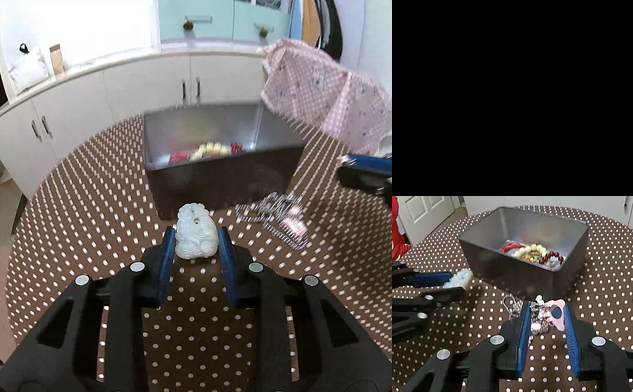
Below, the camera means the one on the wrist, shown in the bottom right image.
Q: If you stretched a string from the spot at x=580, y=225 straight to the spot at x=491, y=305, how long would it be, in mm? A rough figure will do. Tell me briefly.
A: Roughly 147 millimeters.
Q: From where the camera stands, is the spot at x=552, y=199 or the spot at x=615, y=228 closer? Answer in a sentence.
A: The spot at x=615, y=228 is in front.
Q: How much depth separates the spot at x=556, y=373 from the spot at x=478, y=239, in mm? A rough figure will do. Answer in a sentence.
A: The spot at x=478, y=239 is 84 millimeters farther back.
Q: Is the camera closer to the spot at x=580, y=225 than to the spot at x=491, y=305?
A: yes
